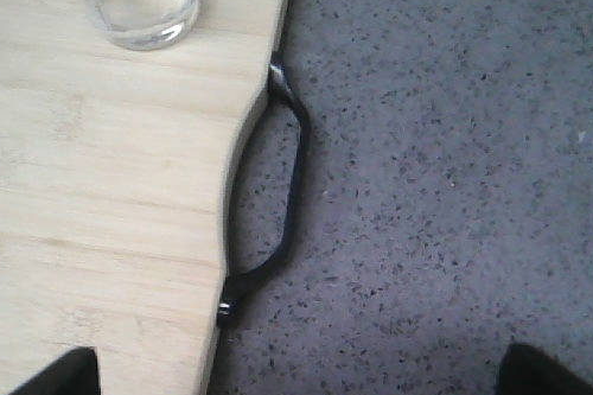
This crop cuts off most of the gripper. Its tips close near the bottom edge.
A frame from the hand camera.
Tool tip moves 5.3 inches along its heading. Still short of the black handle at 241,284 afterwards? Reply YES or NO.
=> NO.
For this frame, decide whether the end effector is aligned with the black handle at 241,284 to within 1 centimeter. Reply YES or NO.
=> NO.
